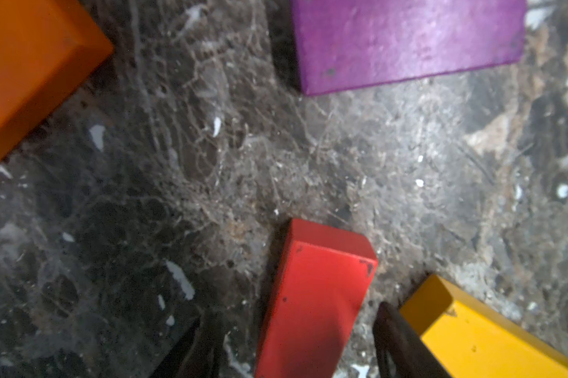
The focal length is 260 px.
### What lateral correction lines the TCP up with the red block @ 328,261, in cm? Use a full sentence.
The off-center distance of the red block @ 328,261 from the gripper centerline is 1.1 cm to the right.

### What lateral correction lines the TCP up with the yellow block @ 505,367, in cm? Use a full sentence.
The off-center distance of the yellow block @ 505,367 from the gripper centerline is 7.9 cm to the right.

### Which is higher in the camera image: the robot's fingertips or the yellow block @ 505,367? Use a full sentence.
The robot's fingertips are higher in the camera image.

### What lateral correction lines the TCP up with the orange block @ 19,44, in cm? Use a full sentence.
The off-center distance of the orange block @ 19,44 from the gripper centerline is 7.1 cm to the left.

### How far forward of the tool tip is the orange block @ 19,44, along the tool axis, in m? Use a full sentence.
In the pointing direction, the distance still to close between the jaws and the orange block @ 19,44 is 0.010 m.

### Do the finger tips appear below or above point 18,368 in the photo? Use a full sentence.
In the photo, the finger tips are above point 18,368.

